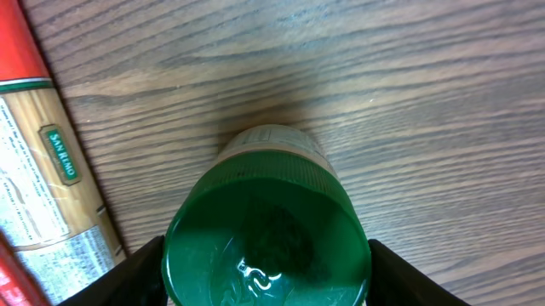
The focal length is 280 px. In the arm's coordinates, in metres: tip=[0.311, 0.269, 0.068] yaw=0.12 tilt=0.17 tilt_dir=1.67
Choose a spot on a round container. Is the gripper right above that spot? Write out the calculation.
Round container: at (267, 247)
Where the gripper would land: (269, 253)
Error right in the image ≈ 0.001 m
Error up in the image ≈ 0.013 m
Image right, in the arm's axes = (cos(yaw), sin(yaw)) = (cos(0.12), sin(0.12)) = (0.993, 0.120)
Image up, in the arm's axes = (-sin(yaw), cos(yaw)) = (-0.120, 0.993)
Move = error right × image right + error up × image up = 0.001 × (0.993, 0.120) + 0.013 × (-0.120, 0.993) = (-0.001, 0.013) m
New position = tip + move = (0.311, 0.269) + (-0.001, 0.013) = (0.310, 0.282) m
Distance to move = √((-0.001)² + 0.013²) = 0.013 m
Lined up (within 0.02 m)? 0.013 < 0.02, so yes
